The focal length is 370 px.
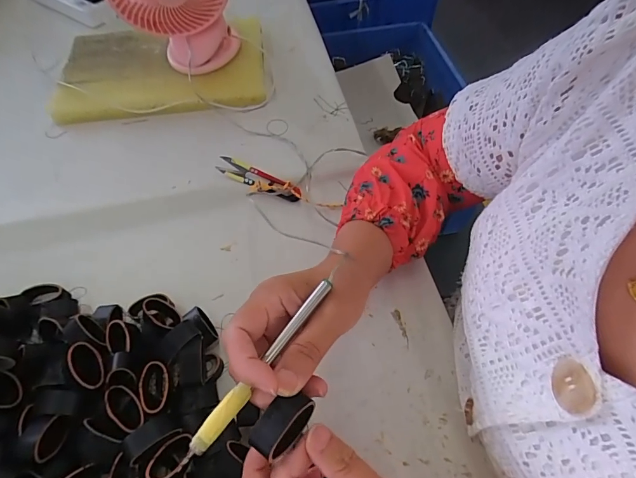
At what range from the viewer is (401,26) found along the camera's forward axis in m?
1.284

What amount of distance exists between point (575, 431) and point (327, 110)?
44.0 cm

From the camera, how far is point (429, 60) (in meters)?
1.287

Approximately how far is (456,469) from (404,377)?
7.8cm

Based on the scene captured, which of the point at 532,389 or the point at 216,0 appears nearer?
the point at 532,389

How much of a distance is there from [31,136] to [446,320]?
0.557m

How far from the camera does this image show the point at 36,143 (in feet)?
1.558

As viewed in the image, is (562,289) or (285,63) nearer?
(562,289)

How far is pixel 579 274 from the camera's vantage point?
20.1 cm

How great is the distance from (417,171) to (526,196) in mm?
118

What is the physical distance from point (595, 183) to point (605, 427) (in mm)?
134

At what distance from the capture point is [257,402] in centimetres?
22.5

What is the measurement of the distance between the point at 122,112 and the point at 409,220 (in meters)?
0.404

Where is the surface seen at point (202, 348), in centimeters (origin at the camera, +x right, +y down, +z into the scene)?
(-10.1, 9.6, 32.1)

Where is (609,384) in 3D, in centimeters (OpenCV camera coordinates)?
(15.4, 7.7, 19.4)

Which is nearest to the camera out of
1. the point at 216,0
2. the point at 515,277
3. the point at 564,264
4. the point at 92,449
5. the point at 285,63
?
the point at 564,264

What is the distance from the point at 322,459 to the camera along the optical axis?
0.213 meters

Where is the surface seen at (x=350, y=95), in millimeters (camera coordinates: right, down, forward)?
(113, -495, 1272)

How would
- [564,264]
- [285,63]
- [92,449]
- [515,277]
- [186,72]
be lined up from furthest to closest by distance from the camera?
1. [285,63]
2. [186,72]
3. [92,449]
4. [515,277]
5. [564,264]

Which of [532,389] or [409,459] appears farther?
[409,459]

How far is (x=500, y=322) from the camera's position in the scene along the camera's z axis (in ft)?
0.832

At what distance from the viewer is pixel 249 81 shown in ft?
1.707

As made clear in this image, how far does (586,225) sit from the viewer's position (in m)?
0.203
